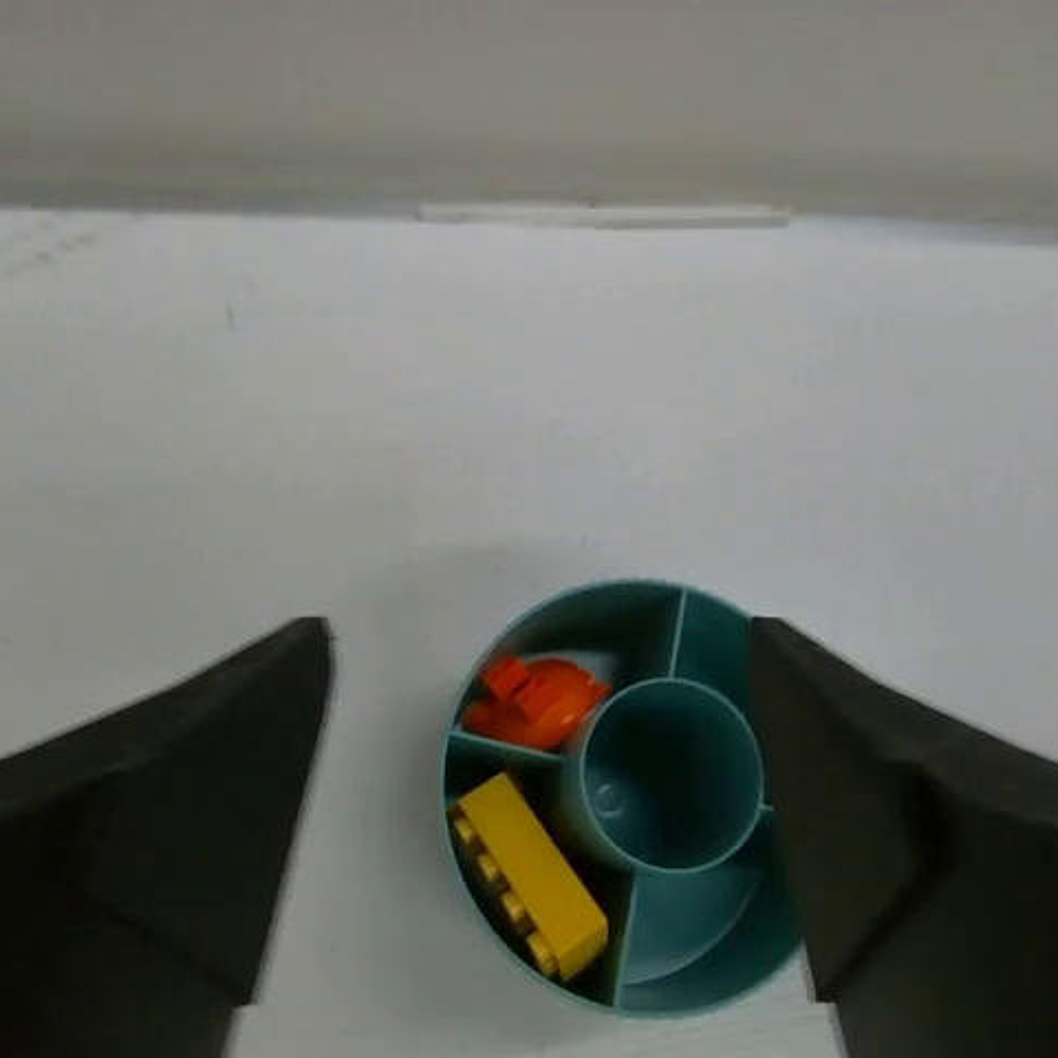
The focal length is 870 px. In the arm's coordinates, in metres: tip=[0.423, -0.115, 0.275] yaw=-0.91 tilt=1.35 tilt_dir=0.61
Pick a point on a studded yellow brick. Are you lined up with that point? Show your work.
Studded yellow brick: pixel (563, 926)
Spot straight below the gripper: (444, 804)
Gap right in the picture ~ 0.037 m
Gap up in the picture ~ -0.042 m
Picture right, in the arm's axes = (cos(yaw), sin(yaw)) = (cos(-0.91), sin(-0.91)) = (0.614, -0.790)
Picture up, in the arm's axes = (-sin(yaw), cos(yaw)) = (0.790, 0.614)
Move = gap right * picture right + gap up * picture up = 0.037 * (0.614, -0.790) + (-0.042) * (0.790, 0.614) = (-0.010, -0.055) m
New position = tip + move = (0.423, -0.115) + (-0.010, -0.055) = (0.413, -0.170) m
Length of the move = sqrt((-0.010)**2 + (-0.055)**2) = 0.056 m
Lined up (within 0.02 m)? 0.056 >= 0.02, so no
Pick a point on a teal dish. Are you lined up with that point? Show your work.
Teal dish: pixel (651, 799)
Spot straight below the gripper: (444, 804)
Gap right in the picture ~ 0.089 m
Gap up in the picture ~ 0.010 m
Picture right, in the arm's axes = (cos(yaw), sin(yaw)) = (cos(-0.91), sin(-0.91)) = (0.614, -0.790)
Picture up, in the arm's axes = (-sin(yaw), cos(yaw)) = (0.790, 0.614)
Move = gap right * picture right + gap up * picture up = 0.089 * (0.614, -0.790) + 0.010 * (0.790, 0.614) = (0.063, -0.064) m
New position = tip + move = (0.423, -0.115) + (0.063, -0.064) = (0.486, -0.179) m
Length of the move = sqrt(0.063**2 + (-0.064)**2) = 0.090 m
Lined up (within 0.02 m)? 0.090 >= 0.02, so no
